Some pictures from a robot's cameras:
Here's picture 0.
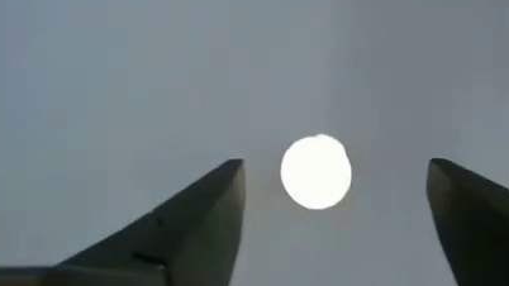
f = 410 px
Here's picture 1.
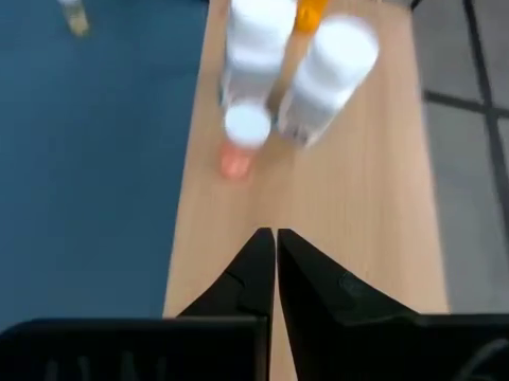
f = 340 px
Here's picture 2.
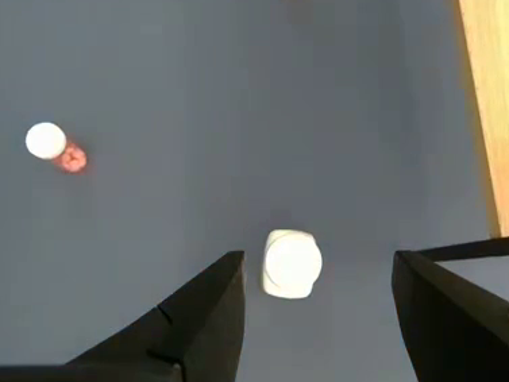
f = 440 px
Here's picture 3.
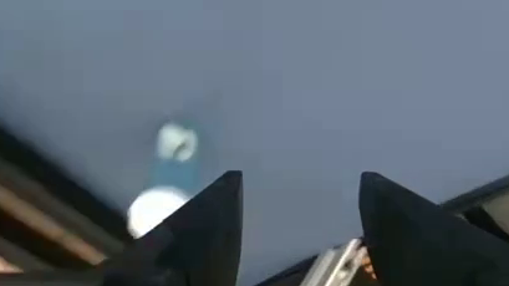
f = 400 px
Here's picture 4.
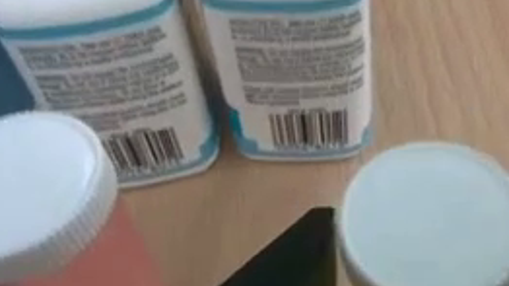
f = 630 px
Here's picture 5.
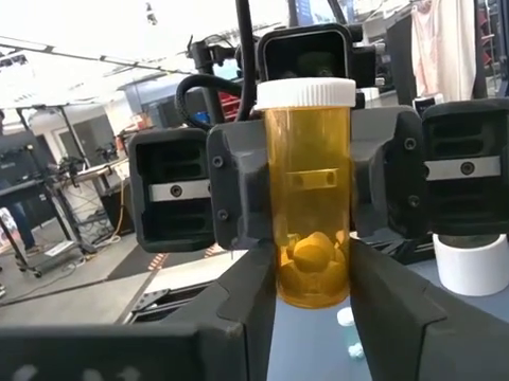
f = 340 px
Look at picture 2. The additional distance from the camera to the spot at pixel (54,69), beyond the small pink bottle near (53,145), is 7.7cm.
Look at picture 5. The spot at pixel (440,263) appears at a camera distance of 48.1cm.
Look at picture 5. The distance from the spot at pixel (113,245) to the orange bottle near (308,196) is 420.7cm.
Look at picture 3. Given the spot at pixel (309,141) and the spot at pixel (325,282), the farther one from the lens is the spot at pixel (325,282).
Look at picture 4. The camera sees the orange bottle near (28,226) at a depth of 9.4cm.
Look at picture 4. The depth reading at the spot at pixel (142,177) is 16.8cm.
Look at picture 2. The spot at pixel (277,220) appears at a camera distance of 39.0cm.
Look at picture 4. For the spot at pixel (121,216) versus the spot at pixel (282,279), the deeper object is the spot at pixel (121,216).
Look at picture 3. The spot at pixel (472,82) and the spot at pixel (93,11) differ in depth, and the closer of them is the spot at pixel (93,11).
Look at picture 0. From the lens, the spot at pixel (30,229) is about 23.2cm away.
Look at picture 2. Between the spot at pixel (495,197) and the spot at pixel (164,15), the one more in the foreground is the spot at pixel (495,197).
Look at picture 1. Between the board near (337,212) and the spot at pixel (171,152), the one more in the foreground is the board near (337,212).
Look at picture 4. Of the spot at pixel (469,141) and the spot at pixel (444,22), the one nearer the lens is the spot at pixel (469,141).
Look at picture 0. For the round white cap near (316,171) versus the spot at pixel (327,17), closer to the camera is the round white cap near (316,171).
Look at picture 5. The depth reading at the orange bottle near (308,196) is 9.3cm.
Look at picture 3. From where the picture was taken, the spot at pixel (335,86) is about 20.0cm away.
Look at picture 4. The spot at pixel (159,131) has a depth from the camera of 15.6cm.
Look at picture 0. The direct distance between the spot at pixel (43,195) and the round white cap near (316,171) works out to 15.4cm.
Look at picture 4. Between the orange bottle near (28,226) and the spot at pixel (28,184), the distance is 0.7cm.
